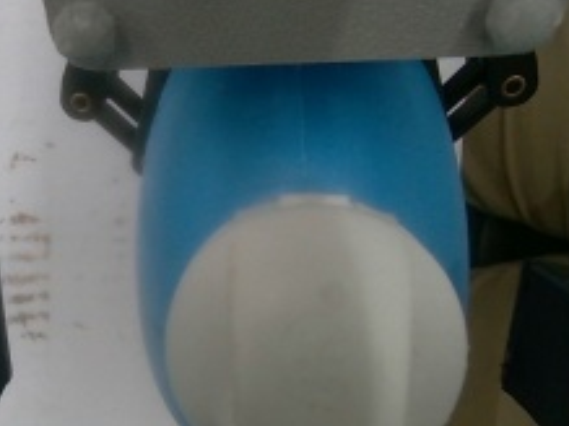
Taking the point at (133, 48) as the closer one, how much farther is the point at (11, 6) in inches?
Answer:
8.7
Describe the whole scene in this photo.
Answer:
A smooth blue object with a large, pale, rounded cap-like part fills the middle of the view, below a grey plate with black linkages on either side. A white surface with brownish marks is on the left, and tan and dark areas are on the right. The picture is somewhat dim and blurry.
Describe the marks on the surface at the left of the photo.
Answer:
Rows of short brownish smudges
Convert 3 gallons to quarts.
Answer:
12 quarts
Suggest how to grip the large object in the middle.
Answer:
Gently and evenly, from both sides
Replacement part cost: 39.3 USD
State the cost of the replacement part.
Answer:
39.3 USD
